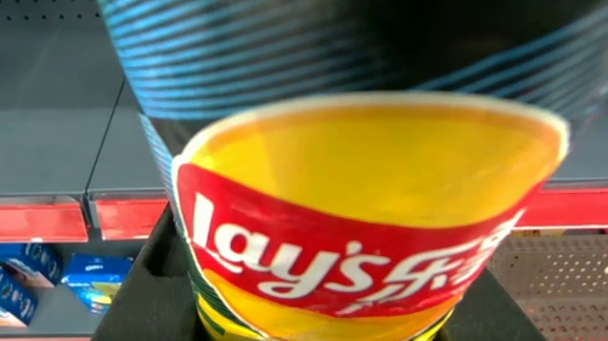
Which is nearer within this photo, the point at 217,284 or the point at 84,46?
the point at 217,284

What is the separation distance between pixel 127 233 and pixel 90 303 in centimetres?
39.4

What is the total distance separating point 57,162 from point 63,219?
6.0 centimetres

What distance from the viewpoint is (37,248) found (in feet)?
2.23

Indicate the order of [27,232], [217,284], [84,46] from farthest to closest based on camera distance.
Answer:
[84,46], [27,232], [217,284]

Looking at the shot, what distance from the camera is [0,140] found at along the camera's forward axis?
396mm

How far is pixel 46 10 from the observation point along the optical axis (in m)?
0.52

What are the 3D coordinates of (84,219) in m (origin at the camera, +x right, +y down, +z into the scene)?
(-0.214, 0.047, 0.370)

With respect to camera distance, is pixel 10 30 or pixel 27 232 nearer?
pixel 27 232

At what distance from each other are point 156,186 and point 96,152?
0.273 ft

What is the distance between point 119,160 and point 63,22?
288 millimetres

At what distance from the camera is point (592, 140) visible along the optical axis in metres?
0.44

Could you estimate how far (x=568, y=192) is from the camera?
0.41m

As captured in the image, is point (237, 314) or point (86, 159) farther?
point (86, 159)

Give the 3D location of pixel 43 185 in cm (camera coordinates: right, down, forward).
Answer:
(-25.3, 1.4, 36.3)

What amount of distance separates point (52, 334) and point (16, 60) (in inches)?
19.49

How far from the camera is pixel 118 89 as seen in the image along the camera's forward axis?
18.08 inches

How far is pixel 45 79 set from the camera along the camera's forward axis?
0.47 meters

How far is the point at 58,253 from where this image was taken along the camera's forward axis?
741 millimetres

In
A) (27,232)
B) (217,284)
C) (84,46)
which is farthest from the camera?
(84,46)

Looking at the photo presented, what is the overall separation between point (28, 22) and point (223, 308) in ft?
2.07

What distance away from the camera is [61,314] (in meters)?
0.71

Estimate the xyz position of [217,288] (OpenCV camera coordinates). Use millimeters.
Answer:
(-15, 20, 67)
